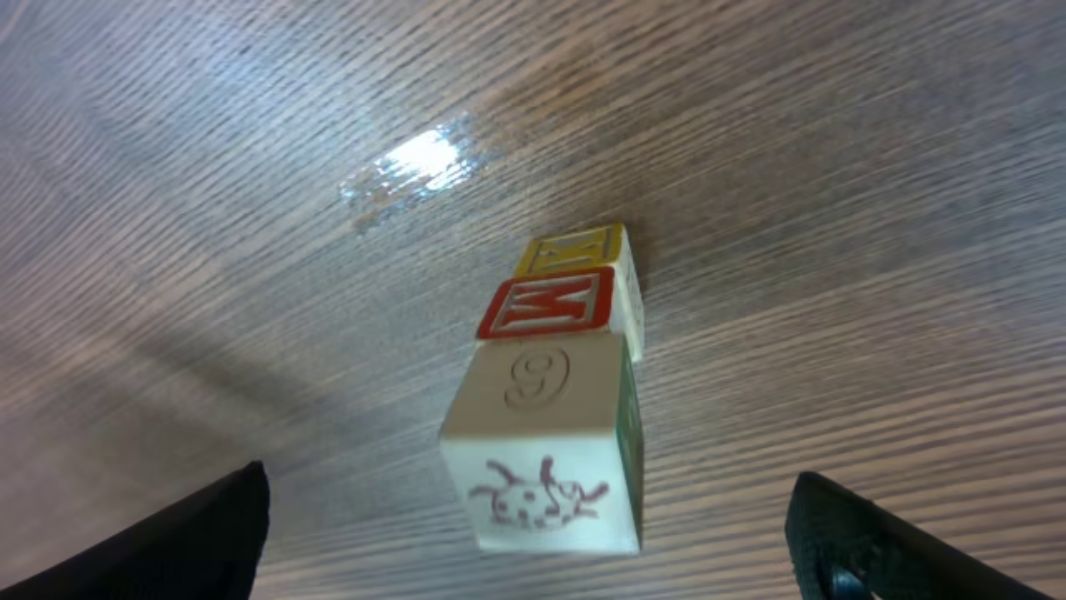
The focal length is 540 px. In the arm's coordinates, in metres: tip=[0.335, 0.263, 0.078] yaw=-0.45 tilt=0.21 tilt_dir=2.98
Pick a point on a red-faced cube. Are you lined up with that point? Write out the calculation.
Red-faced cube: at (560, 302)
Where the gripper would land: (526, 497)
Offset right in the picture ≈ -0.001 m
Offset up in the picture ≈ 0.017 m
Picture right, in the arm's axes = (cos(yaw), sin(yaw)) = (cos(-0.45), sin(-0.45)) = (0.900, -0.435)
Picture up, in the arm's axes = (-sin(yaw), cos(yaw)) = (0.435, 0.900)
Move = offset right * picture right + offset up * picture up = -0.001 * (0.900, -0.435) + 0.017 * (0.435, 0.900) = (0.006, 0.016) m
Target = tip + move = (0.335, 0.263) + (0.006, 0.016) = (0.341, 0.279) m
Length of the move = sqrt(0.006^2 + 0.016^2) = 0.017 m
Lined up (within 0.02 m)? 0.017 < 0.02, so yes
